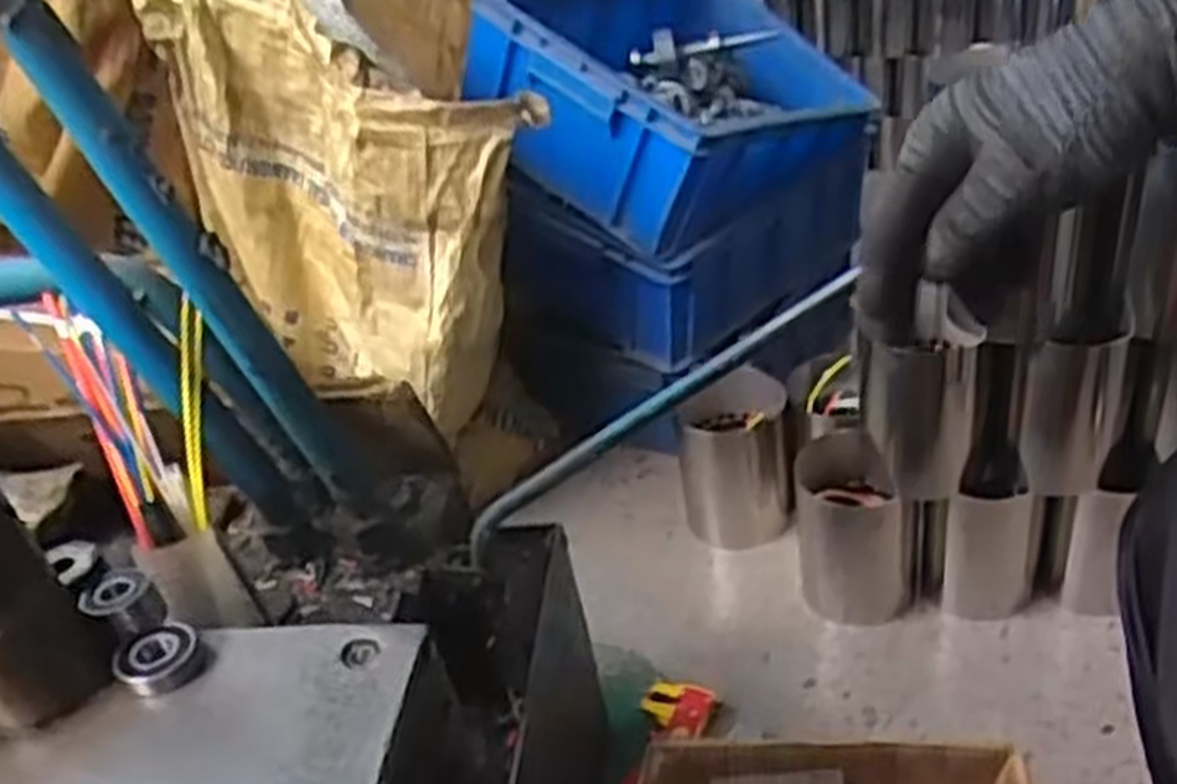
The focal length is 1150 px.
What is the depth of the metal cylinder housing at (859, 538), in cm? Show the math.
Edge pixels: (853, 426), (852, 626)
Real span ≈ 20.1 cm
Span in the image = sqrt((853 - 852)^2 + (626 - 426)^2) = 200 px
Depth = focal length * real span / span in the image = 1150 * 20.1 / 200 = 115.6 cm
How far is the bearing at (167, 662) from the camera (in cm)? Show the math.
Edge pixels: (117, 678), (202, 636)
Real span ≈ 4.7 cm
Span in the image = sqrt((202 - 117)^2 + (678 - 636)^2) = 95 px
Depth = focal length * real span / span in the image = 1150 * 4.7 / 95 = 56.9 cm
